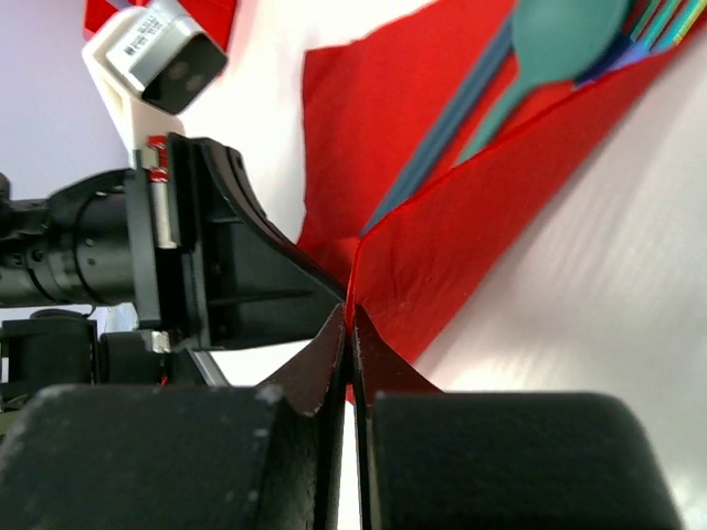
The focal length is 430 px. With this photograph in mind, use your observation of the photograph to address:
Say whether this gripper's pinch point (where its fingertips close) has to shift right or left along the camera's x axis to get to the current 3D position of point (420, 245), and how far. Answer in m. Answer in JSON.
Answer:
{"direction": "right", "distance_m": 0.028}

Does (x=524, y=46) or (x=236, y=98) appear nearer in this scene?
(x=524, y=46)

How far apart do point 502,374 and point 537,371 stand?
1.5 centimetres

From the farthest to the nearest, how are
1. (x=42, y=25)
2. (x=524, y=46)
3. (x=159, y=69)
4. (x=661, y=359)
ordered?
(x=42, y=25) → (x=159, y=69) → (x=524, y=46) → (x=661, y=359)

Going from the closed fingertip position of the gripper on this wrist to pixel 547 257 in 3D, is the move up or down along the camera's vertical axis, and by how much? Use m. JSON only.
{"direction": "up", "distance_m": 0.020}

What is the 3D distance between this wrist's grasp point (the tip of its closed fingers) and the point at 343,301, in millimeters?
64

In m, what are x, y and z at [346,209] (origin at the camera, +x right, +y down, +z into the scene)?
(-0.005, -0.032, 0.250)

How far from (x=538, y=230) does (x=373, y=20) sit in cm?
15.6

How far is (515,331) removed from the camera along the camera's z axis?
0.171 metres

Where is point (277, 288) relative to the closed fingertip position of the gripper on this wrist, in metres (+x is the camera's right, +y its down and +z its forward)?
(-0.035, -0.006, 0.062)

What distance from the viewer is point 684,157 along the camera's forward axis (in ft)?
0.427

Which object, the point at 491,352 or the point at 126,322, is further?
the point at 126,322

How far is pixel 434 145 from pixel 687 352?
0.405 ft

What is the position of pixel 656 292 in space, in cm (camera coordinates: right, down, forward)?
(9.5, 0.9, 13.5)

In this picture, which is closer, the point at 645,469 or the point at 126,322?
the point at 645,469

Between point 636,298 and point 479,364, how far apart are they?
0.219 feet

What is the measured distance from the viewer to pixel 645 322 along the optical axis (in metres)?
0.137

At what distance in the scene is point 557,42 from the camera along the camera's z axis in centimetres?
15.2

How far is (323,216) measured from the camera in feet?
0.873

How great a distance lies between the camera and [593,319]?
149 mm

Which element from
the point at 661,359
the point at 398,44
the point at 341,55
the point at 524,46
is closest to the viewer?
the point at 661,359

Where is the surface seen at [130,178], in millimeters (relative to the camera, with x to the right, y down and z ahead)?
(-97, -37, 186)

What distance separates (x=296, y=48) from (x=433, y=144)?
0.529 feet

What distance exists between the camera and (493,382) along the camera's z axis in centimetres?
17.8

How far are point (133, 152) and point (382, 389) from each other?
0.161 meters

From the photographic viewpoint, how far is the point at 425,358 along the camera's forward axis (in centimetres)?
20.5

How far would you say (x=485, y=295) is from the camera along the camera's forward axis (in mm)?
182
